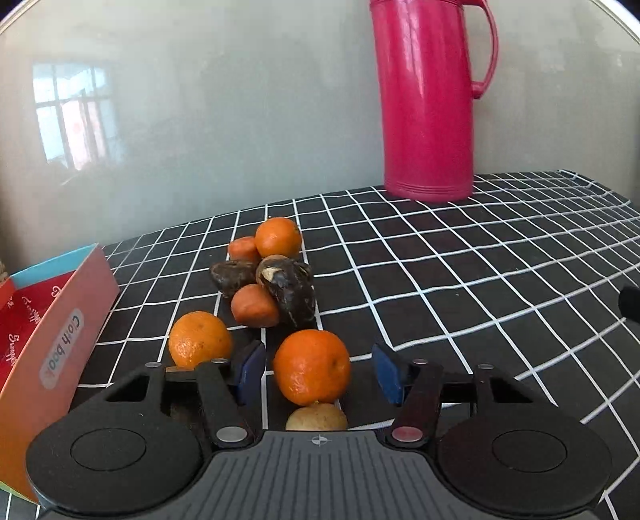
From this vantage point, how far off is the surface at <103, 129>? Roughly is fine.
Roughly 13 in.
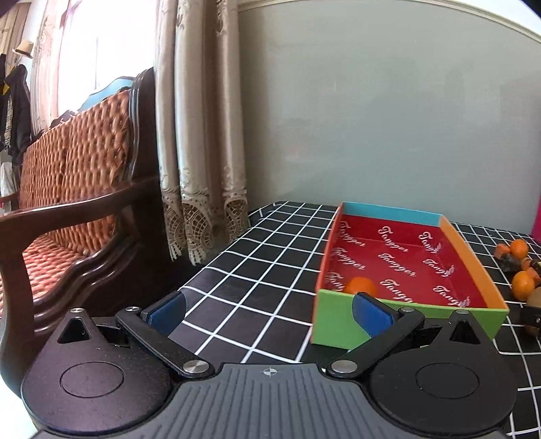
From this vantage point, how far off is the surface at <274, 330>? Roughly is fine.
Roughly 9 in.
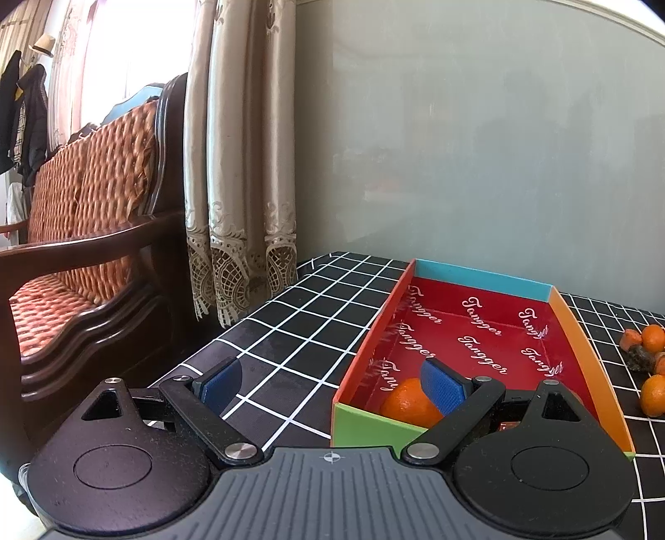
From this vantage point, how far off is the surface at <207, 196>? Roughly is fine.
Roughly 20 in.
